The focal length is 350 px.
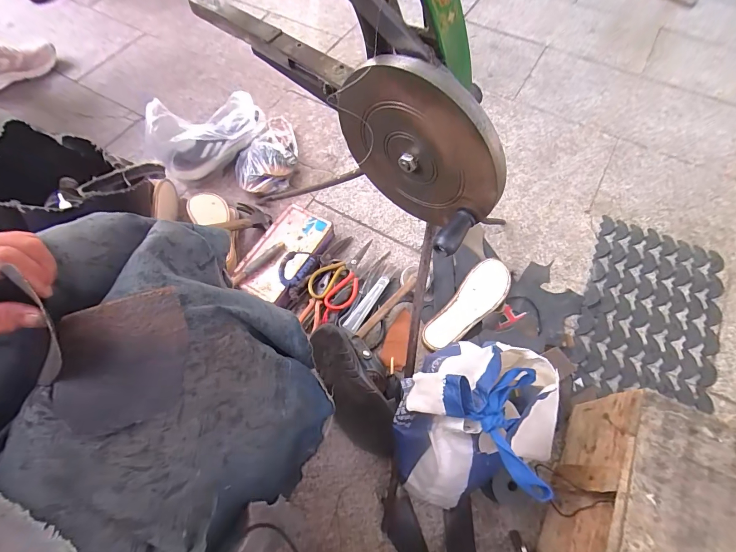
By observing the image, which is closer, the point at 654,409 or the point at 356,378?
the point at 654,409

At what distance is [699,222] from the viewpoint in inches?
30.97

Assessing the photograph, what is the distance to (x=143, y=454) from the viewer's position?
0.260m

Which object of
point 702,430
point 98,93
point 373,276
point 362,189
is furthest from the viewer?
point 98,93

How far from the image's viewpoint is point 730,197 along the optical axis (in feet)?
2.668

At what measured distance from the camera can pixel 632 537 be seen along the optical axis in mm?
366

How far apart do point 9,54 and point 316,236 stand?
3.975ft

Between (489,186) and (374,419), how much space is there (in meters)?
0.698

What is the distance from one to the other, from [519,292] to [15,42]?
1.959 meters

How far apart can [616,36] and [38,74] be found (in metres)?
1.827

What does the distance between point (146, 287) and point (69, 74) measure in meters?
1.451

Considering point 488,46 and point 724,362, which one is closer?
point 724,362

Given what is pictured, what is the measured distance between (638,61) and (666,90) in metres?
0.121

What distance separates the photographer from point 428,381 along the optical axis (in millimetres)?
426

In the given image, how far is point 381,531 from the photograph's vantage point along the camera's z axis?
0.559m

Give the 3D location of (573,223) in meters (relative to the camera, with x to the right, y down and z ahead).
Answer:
(0.464, -0.119, 0.795)

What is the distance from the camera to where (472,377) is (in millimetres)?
414

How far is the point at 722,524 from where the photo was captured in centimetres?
36.8

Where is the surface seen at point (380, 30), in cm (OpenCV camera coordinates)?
(0.8, -15.9, 23.0)

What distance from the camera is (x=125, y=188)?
0.633 meters

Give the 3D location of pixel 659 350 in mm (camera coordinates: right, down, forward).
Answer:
(544, 139, 659)

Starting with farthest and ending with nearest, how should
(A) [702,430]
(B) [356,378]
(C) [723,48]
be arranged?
(C) [723,48]
(B) [356,378]
(A) [702,430]

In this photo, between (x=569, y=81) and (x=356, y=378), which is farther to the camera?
(x=569, y=81)
